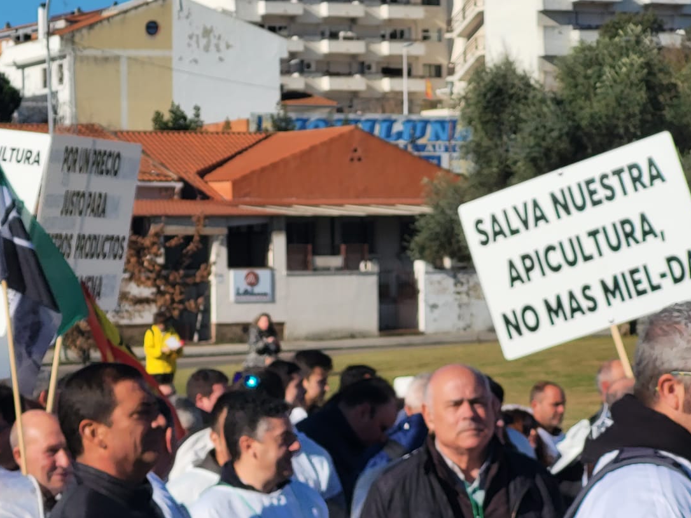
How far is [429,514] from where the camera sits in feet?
19.0

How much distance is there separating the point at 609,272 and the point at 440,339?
133 ft

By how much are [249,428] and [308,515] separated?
44 cm

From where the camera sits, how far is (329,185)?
54.2 meters

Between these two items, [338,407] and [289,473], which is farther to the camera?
[338,407]

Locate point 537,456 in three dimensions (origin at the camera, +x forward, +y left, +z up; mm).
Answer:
(10242, -1214, -1254)

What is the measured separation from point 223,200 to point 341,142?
508 centimetres

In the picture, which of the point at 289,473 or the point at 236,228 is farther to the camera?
the point at 236,228

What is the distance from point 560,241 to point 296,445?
1.99 metres

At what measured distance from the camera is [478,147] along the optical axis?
5122cm

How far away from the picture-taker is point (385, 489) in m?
5.91

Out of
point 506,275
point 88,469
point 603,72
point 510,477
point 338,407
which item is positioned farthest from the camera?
point 603,72

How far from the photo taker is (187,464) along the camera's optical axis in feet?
25.5

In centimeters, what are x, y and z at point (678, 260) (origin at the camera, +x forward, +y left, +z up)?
(738, -151, -1)

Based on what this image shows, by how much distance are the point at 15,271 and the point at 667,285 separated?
3303 millimetres

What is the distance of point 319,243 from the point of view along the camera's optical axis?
52.7 m

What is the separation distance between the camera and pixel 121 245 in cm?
993

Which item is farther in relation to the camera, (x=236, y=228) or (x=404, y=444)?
(x=236, y=228)

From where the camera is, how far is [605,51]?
50530mm

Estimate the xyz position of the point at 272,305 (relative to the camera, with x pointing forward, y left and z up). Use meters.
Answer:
(48.84, 2.21, -1.41)

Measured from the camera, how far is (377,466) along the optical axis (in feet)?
26.5

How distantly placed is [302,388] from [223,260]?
124 feet

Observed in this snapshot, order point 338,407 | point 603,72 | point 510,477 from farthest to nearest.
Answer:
point 603,72 > point 338,407 > point 510,477
